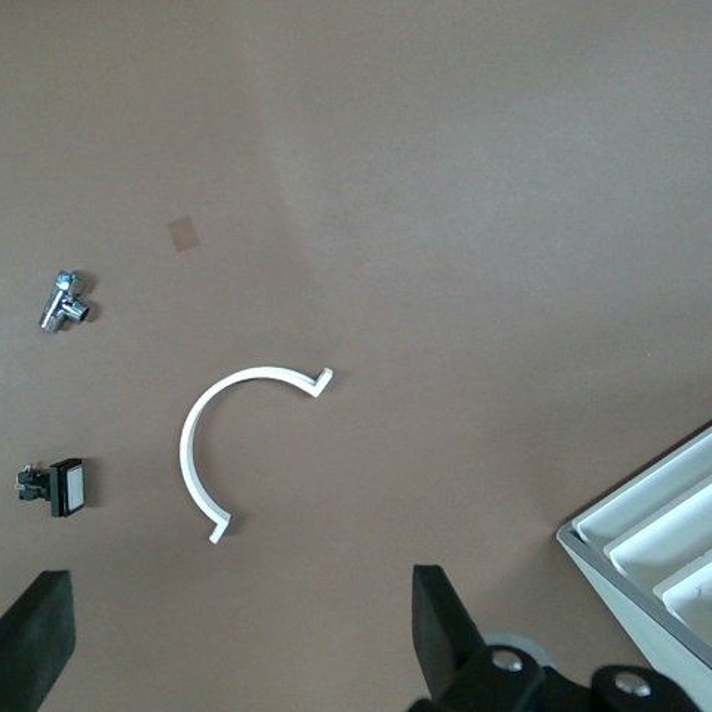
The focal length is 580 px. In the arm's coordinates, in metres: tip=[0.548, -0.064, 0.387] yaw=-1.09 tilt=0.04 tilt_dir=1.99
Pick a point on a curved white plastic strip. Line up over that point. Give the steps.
Curved white plastic strip: at (312, 386)
Spot straight below the gripper: (289, 392)
Error right in the image ≈ 0.022 m
Error up in the image ≈ 0.007 m
Image right, in the arm's axes = (cos(yaw), sin(yaw)) = (cos(-1.09), sin(-1.09)) = (0.462, -0.887)
Image up, in the arm's axes = (-sin(yaw), cos(yaw)) = (0.887, 0.462)
Move = error right * image right + error up * image up = 0.022 * (0.462, -0.887) + 0.007 * (0.887, 0.462) = (0.016, -0.016) m
Goal = tip + move = (0.548, -0.064) + (0.016, -0.016) = (0.564, -0.080) m
Length of the move = sqrt(0.016^2 + (-0.016)^2) = 0.023 m
Already lined up (within 0.02 m)? 0.023 >= 0.02, so no
